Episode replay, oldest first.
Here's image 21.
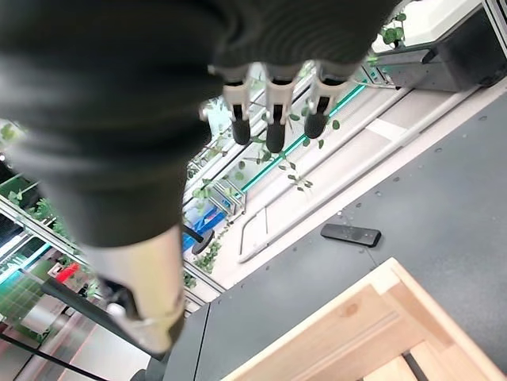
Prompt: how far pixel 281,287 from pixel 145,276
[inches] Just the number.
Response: 24.6

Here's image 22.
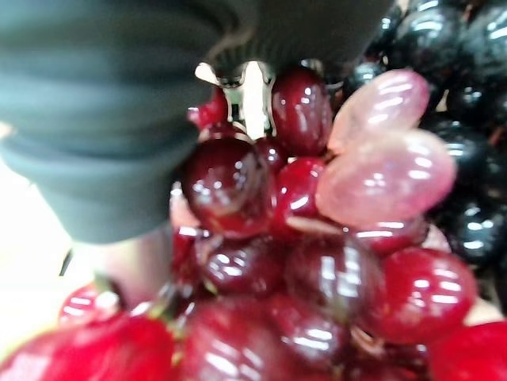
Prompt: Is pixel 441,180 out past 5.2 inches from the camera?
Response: No

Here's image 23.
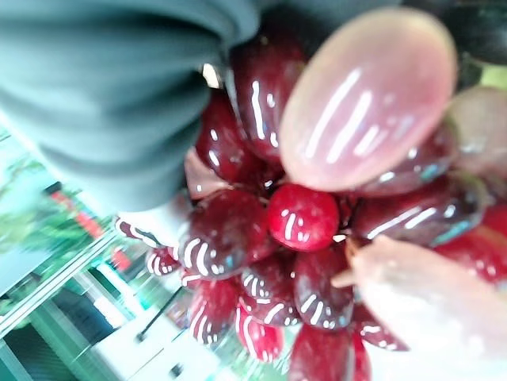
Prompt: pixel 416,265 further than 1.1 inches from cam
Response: Yes

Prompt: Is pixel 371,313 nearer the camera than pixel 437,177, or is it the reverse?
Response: pixel 437,177

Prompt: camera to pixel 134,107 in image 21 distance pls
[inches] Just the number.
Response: 2.0

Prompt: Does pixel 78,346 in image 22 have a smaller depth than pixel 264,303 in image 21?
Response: Yes

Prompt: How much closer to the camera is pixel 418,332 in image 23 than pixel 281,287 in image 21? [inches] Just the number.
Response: 23.6

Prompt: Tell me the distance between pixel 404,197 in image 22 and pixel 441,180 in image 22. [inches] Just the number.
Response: 0.4

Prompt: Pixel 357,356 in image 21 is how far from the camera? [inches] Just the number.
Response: 10.9

